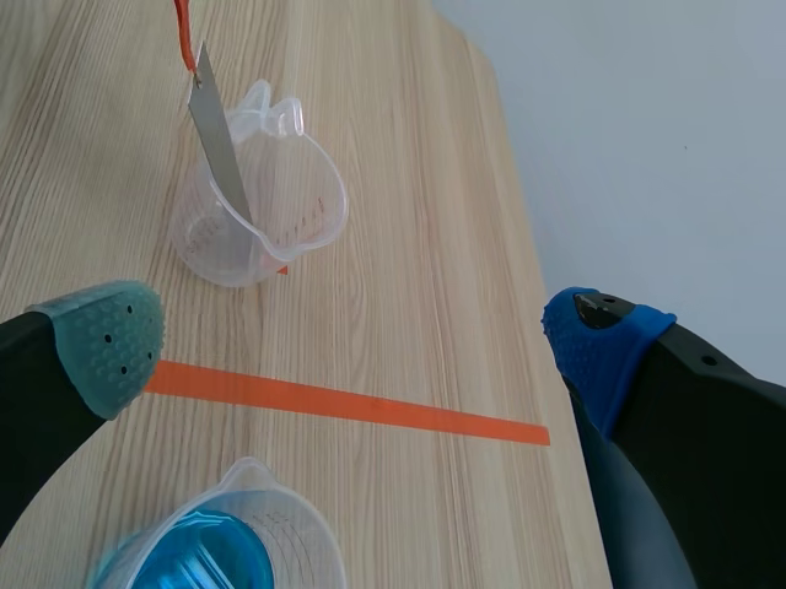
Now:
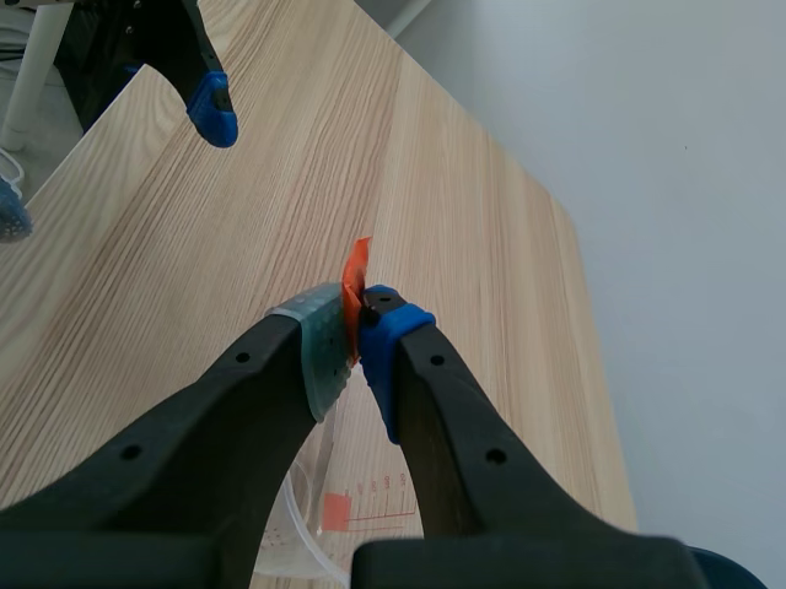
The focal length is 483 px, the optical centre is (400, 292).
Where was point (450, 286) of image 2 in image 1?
[362, 108]
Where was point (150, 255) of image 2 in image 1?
[84, 71]
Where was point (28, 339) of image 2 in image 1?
[1, 127]
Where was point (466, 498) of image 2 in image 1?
on the gripper
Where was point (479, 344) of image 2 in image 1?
[394, 156]
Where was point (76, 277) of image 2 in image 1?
[26, 85]
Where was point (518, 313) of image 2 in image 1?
[432, 134]
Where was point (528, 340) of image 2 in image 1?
[443, 156]
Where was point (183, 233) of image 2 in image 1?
[108, 55]
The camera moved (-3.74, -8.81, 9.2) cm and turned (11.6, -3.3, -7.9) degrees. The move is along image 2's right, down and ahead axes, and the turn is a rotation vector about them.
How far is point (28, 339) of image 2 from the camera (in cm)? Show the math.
Match in image 1: (1, 127)
Lens distortion: too large to triangulate
Depth by eye ~ 21.2 cm
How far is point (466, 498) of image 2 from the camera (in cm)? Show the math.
Match in image 1: it moves with the camera, so can't triangulate
Depth by eye ~ 5.9 cm
